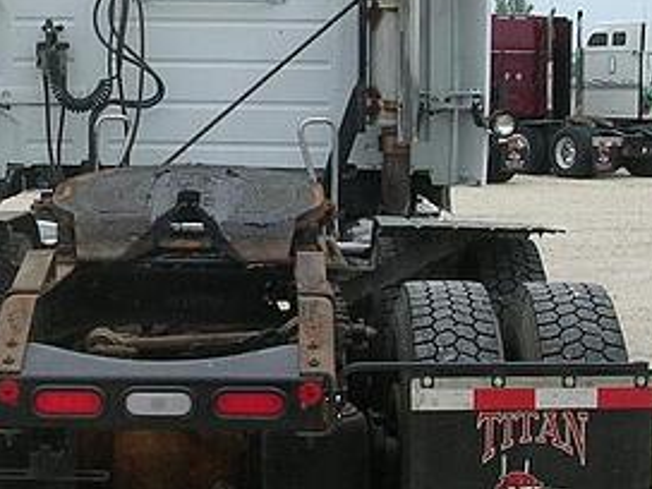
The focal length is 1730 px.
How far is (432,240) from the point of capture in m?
6.05

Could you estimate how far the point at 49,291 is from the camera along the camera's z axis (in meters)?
5.08

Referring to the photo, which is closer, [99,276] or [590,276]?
[99,276]

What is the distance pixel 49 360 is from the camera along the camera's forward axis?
4612mm

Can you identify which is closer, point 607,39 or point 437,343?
point 437,343

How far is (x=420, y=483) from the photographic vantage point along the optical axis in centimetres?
470

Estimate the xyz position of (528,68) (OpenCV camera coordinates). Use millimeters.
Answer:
(3618, -3161, 31224)

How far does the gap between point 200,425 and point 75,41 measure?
3.22 metres

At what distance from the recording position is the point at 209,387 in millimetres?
4473

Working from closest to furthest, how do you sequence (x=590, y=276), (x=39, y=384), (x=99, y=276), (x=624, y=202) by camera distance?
(x=39, y=384), (x=99, y=276), (x=590, y=276), (x=624, y=202)

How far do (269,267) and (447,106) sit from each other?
2.23m

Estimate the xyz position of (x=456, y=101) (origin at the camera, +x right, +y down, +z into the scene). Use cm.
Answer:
(56, -61, 742)

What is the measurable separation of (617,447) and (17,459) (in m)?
1.66

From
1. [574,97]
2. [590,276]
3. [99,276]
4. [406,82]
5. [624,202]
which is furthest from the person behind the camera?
[574,97]

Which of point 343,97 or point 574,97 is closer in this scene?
point 343,97

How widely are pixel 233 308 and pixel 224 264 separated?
0.22 m

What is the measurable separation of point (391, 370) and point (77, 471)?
97 cm

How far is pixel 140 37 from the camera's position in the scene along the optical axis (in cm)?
726

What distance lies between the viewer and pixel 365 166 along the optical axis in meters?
7.28

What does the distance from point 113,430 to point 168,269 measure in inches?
36.3

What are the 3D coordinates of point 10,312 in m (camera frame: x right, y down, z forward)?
(-0.89, 0.19, 4.84)

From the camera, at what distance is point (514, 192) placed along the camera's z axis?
86.6 feet

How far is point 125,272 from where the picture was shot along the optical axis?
5.51 meters
